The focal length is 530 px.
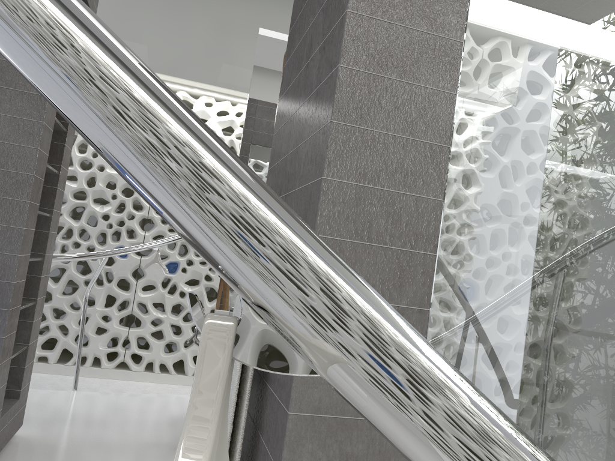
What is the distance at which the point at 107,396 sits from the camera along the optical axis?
4319 mm

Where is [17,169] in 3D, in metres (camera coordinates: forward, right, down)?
(2.60, -1.42, -0.30)

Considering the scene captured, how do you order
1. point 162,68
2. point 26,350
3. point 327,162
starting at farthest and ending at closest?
point 162,68
point 26,350
point 327,162

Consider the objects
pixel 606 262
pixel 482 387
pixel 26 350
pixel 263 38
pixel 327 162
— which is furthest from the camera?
pixel 263 38

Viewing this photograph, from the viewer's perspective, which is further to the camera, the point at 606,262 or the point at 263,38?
the point at 263,38

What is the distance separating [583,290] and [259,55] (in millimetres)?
2850

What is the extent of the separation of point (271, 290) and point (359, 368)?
0.06 meters

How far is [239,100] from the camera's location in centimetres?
584

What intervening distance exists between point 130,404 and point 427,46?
382 cm

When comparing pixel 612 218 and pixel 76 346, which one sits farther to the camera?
pixel 76 346

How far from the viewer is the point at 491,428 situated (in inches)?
11.6

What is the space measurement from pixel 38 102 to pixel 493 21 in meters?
2.22

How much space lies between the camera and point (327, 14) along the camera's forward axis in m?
1.45

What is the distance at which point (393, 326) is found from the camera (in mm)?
301

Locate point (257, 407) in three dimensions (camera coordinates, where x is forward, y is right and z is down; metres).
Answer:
(1.51, -0.14, 0.50)

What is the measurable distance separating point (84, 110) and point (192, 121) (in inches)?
2.4

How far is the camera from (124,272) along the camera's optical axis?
18.1ft

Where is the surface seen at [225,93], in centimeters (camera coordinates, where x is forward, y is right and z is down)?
(578, -89, -149)

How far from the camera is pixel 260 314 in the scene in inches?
12.3

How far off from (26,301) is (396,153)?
266 centimetres

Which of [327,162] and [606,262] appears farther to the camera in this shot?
[606,262]

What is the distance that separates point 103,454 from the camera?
314 cm

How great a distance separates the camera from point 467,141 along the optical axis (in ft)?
4.32
